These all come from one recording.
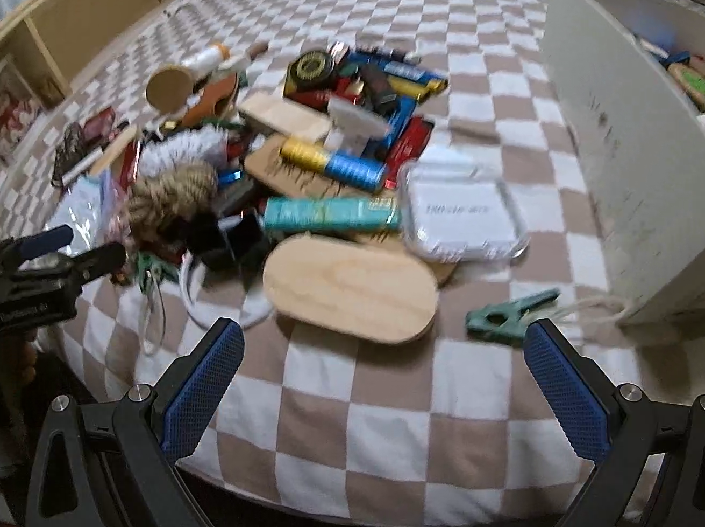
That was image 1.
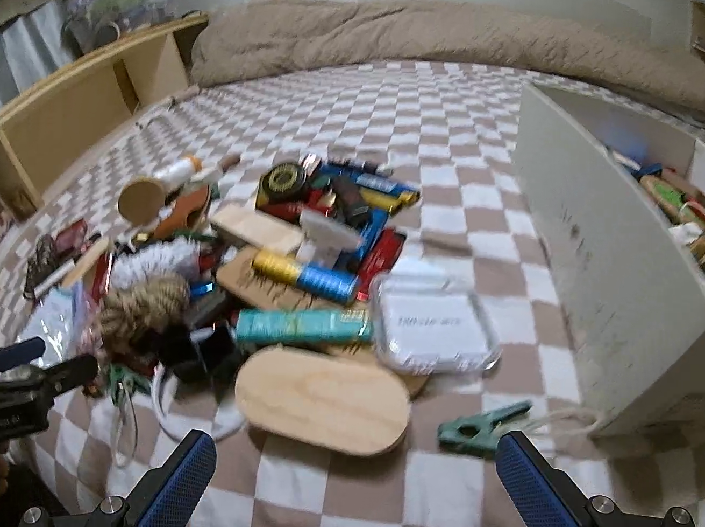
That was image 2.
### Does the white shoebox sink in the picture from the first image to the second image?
yes

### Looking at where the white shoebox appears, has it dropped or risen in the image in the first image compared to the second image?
risen

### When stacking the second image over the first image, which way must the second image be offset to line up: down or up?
up

